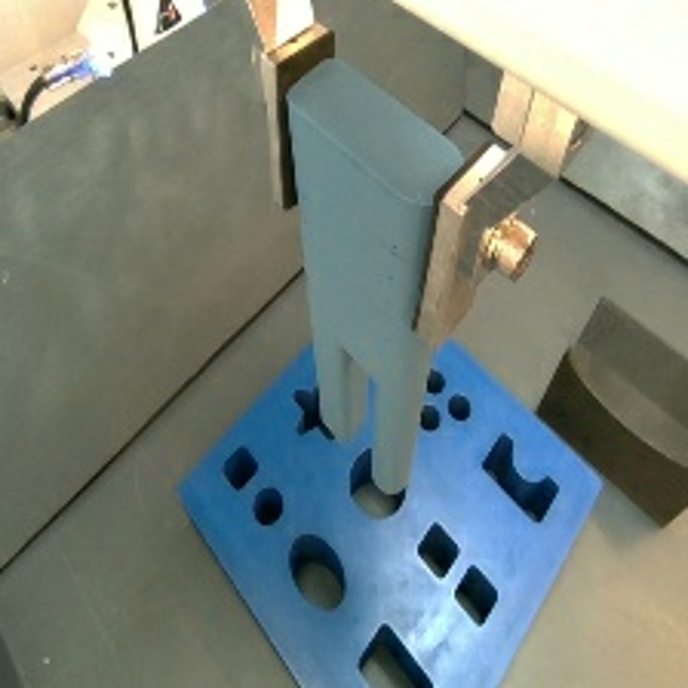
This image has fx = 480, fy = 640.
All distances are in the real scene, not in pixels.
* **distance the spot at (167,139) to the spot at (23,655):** 33.0 centimeters
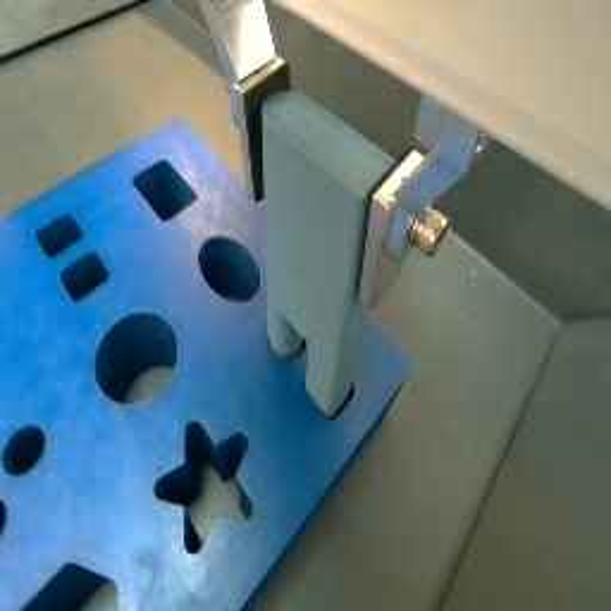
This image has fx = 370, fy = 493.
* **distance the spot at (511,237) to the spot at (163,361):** 27.8 centimeters
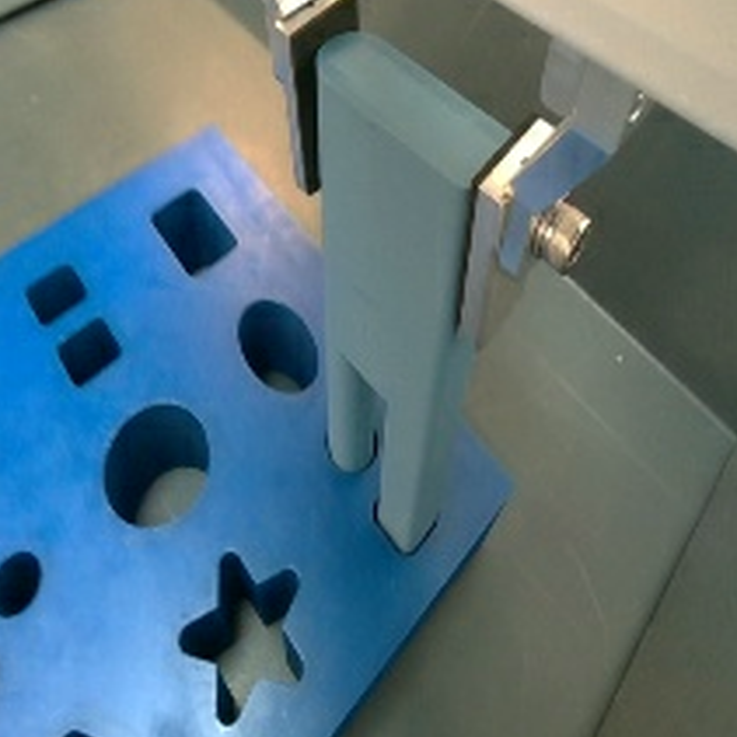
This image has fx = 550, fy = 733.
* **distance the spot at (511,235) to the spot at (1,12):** 47.7 centimeters
